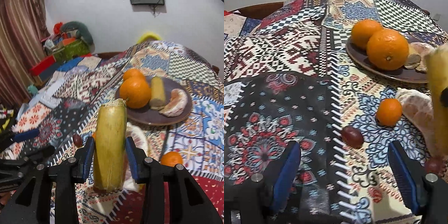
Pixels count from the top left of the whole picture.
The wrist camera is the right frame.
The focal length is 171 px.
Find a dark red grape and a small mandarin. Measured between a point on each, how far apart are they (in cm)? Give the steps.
Dark red grape: at (352, 137), depth ≈ 17.7 cm
Small mandarin: at (389, 112), depth ≈ 19.5 cm
Offset across the image ≈ 5.1 cm
Depth offset = 19.5 − 17.7 = 1.8 cm
Total distance = √(offset across the image² + depth offset²) = √(5.1² + 1.8²) = 5.4 cm
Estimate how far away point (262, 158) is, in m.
0.150
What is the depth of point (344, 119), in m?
0.203
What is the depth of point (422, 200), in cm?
6.2
